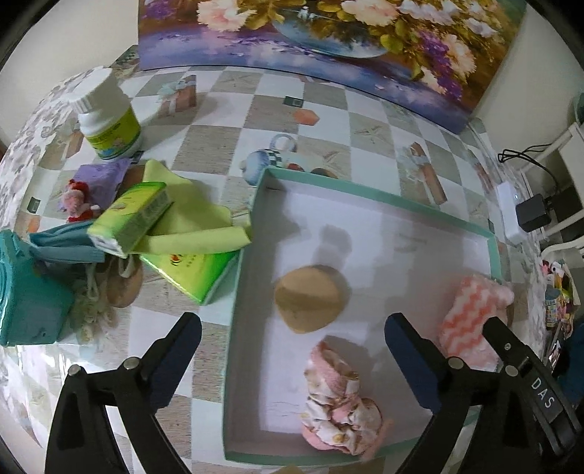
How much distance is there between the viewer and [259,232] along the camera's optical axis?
19.0 centimetres

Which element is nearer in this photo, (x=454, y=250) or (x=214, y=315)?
(x=214, y=315)

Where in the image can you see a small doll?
(79, 202)

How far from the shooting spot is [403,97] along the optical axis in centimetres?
29.9

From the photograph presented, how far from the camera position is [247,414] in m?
0.14

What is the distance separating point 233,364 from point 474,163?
466 millimetres

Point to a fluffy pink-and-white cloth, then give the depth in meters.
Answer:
(472,323), 0.150 meters

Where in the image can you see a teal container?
(26, 292)

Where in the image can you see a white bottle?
(108, 120)

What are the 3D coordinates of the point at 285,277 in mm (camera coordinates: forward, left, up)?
(171, 5, -31)

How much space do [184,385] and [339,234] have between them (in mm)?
188

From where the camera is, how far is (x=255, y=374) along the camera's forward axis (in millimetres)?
152

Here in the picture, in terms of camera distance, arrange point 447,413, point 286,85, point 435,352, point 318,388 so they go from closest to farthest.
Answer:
1. point 447,413
2. point 435,352
3. point 318,388
4. point 286,85

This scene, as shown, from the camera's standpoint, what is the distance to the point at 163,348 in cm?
7.2

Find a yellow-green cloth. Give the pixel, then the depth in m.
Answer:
(188,210), 0.172 m

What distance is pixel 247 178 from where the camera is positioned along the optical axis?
0.21 m

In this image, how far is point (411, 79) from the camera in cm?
26.8

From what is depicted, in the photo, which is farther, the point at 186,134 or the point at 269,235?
the point at 186,134

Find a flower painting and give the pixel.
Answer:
(330, 42)

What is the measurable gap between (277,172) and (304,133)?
89mm

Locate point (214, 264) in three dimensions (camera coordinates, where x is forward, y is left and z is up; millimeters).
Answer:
(157, 55, -20)

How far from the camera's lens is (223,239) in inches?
5.56

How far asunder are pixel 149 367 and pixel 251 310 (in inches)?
4.37
